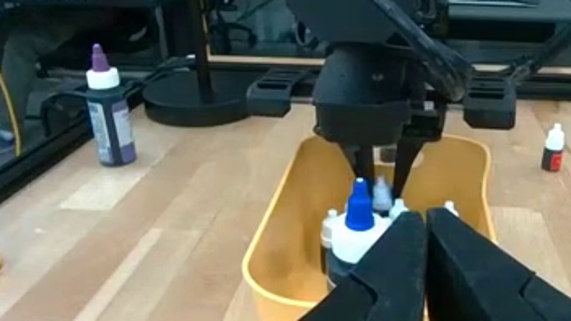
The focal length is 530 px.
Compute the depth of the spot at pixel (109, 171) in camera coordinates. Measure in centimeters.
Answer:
56.2 centimeters
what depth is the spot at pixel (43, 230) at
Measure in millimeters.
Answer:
466 millimeters
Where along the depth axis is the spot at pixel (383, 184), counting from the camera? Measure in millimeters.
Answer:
381 millimeters
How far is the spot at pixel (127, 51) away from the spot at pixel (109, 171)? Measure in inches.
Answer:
82.2 inches
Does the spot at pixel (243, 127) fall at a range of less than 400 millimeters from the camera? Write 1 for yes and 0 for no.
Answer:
0
